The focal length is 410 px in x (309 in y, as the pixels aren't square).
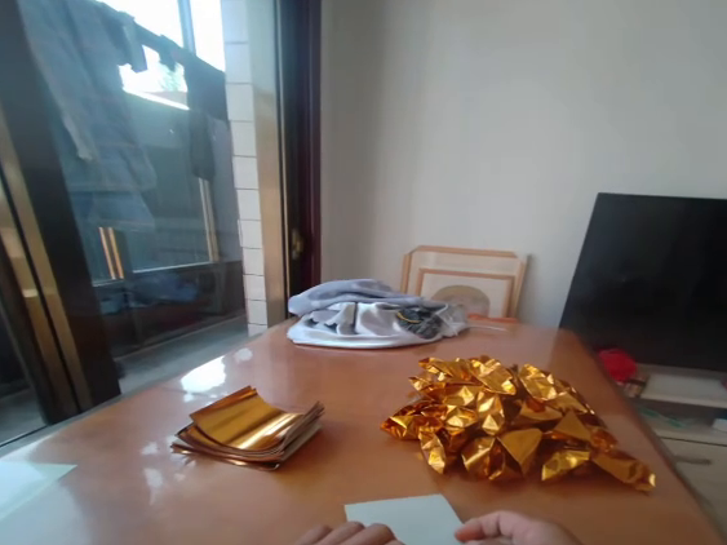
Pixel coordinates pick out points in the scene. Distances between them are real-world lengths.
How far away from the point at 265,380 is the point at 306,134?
1284mm

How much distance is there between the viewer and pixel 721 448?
114.7 centimetres

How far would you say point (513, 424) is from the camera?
1.502 feet

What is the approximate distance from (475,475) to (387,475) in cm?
10.5

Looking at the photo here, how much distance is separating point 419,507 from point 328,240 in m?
1.389

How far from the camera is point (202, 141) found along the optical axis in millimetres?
2580

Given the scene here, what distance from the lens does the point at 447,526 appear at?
31.5 centimetres

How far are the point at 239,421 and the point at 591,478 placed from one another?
1.482 ft

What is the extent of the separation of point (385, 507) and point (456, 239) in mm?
1698

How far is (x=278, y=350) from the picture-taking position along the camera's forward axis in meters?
1.740

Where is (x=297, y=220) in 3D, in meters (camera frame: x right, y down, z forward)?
(-0.218, -0.226, 1.544)

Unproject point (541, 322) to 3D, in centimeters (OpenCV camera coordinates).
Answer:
(81.9, 29.9, 179.9)

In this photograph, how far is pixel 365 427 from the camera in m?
0.529

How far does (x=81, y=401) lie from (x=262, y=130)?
115.3cm

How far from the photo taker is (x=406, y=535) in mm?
311

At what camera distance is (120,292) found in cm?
137.9

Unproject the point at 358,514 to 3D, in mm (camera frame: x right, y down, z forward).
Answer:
(-8, 315, 356)

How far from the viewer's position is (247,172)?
5.261ft
